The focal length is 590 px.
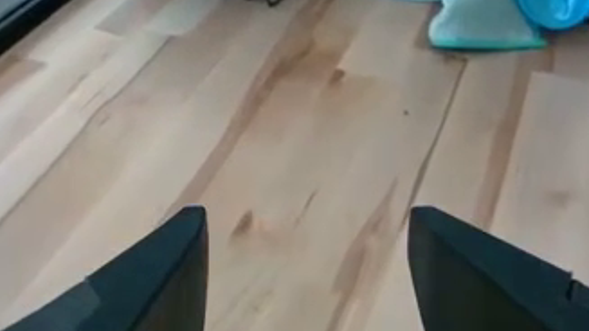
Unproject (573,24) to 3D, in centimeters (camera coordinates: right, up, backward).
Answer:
(20.0, 10.2, -42.6)

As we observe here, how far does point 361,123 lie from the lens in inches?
15.40

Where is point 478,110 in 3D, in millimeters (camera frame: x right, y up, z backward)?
(121, 37, -393)

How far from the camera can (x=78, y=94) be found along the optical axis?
16.95 inches

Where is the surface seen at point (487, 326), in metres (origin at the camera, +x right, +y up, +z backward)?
(0.025, -0.021, -0.080)

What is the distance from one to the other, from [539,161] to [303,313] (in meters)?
0.17

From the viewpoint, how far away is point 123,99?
1.385 ft

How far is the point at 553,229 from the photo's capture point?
0.33 metres

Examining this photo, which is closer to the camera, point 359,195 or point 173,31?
point 359,195

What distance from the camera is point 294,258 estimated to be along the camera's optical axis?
322 mm

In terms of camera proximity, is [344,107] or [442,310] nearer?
[442,310]

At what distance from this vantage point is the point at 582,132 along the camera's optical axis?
1.230 feet

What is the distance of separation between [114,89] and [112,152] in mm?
69

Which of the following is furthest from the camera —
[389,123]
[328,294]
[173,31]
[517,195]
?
[173,31]

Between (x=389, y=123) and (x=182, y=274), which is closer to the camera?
(x=182, y=274)

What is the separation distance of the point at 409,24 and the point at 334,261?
0.761ft

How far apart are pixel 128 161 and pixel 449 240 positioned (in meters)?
0.32

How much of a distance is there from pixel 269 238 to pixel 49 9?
32.9 cm

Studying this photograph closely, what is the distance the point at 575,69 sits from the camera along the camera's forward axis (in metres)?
0.42

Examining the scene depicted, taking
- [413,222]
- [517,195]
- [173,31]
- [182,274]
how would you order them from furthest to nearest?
[173,31], [517,195], [413,222], [182,274]

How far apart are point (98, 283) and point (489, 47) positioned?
410mm

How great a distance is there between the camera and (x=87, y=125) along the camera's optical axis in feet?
1.33

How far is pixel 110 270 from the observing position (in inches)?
3.04
